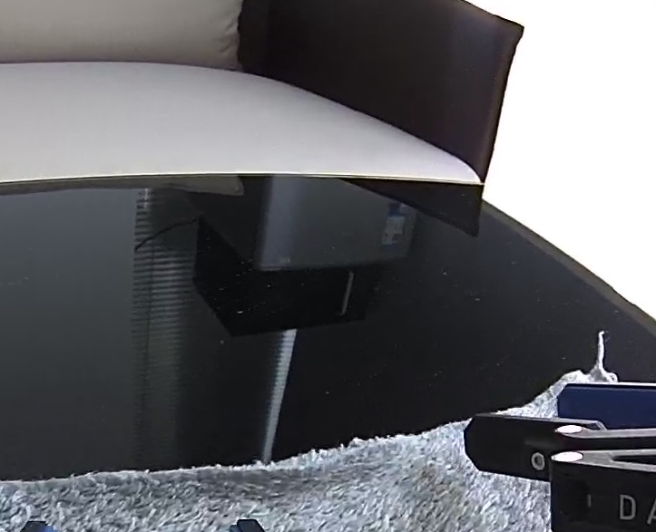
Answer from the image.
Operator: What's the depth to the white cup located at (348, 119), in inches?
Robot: I can't find the white cup in this picture.
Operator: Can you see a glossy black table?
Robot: Yes.
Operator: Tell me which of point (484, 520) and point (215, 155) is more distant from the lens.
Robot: Point (215, 155).
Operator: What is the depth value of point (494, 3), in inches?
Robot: 59.7 inches.
